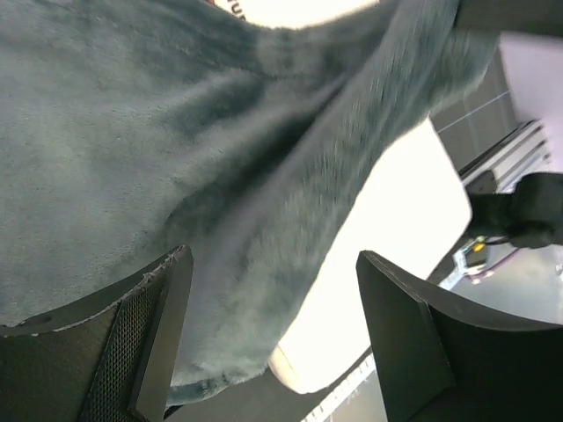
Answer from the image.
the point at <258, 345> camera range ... 0.233 m
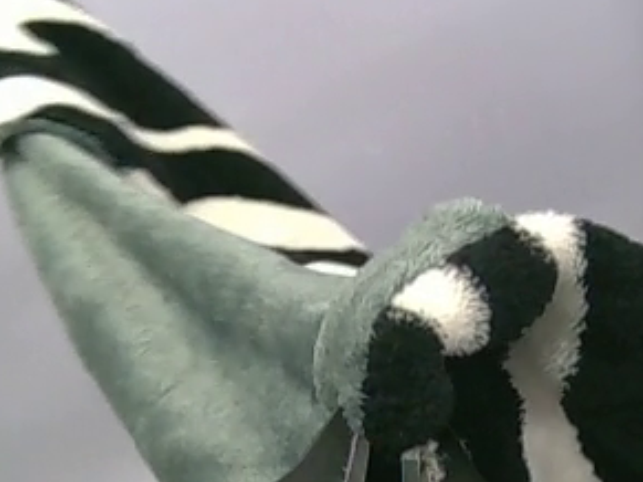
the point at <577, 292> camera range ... 0.125 m
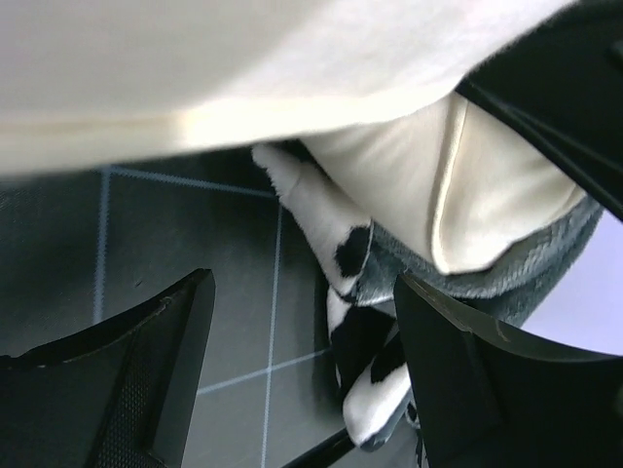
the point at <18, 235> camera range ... 0.135 m
